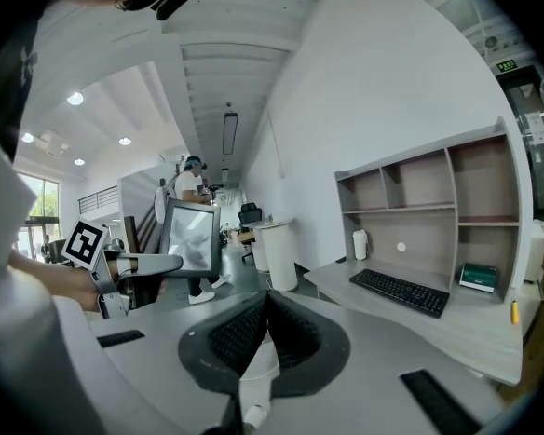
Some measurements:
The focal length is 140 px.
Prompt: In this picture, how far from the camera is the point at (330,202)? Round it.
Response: roughly 1.13 m

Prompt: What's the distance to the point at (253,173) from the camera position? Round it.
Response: roughly 3.15 m

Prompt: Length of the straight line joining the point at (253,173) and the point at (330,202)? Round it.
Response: roughly 2.38 m

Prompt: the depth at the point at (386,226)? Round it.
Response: roughly 0.70 m

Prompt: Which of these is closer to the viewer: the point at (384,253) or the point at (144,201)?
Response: the point at (384,253)

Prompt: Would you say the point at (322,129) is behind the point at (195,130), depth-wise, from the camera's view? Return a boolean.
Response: false

